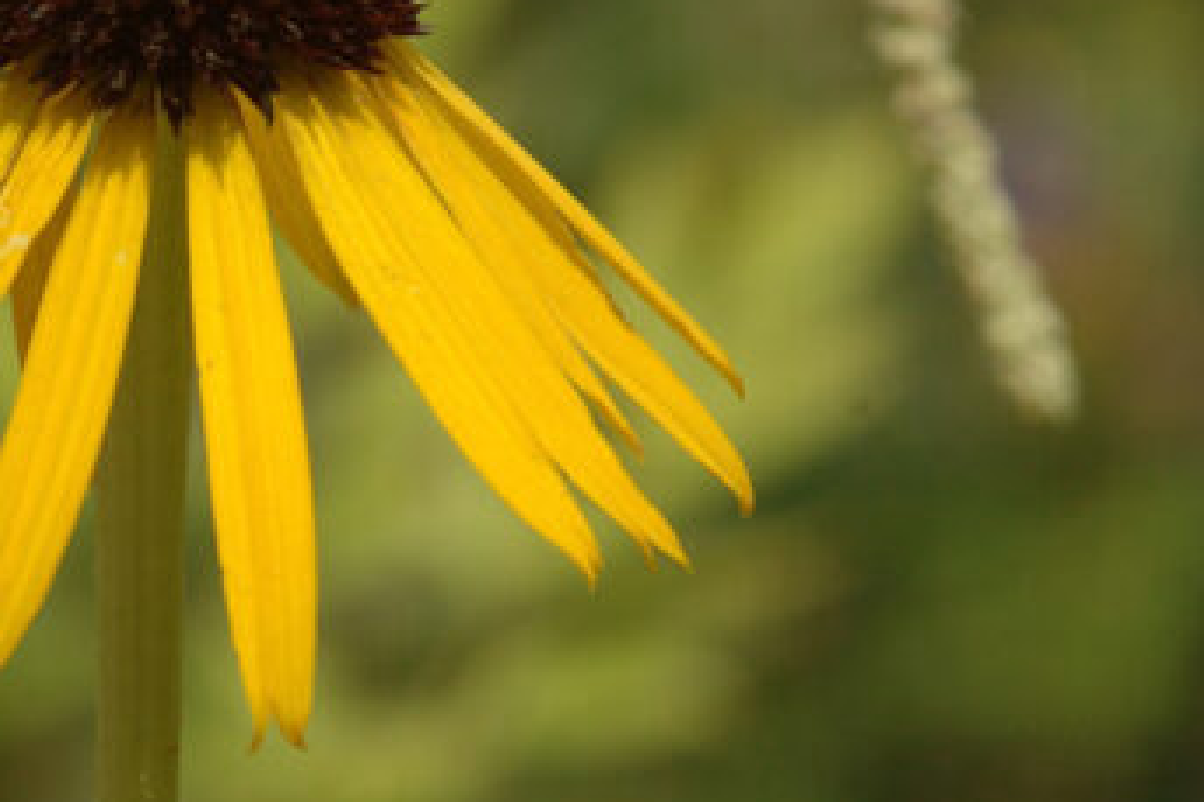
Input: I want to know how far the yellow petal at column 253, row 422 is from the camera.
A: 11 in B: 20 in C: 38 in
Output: A: 11 in
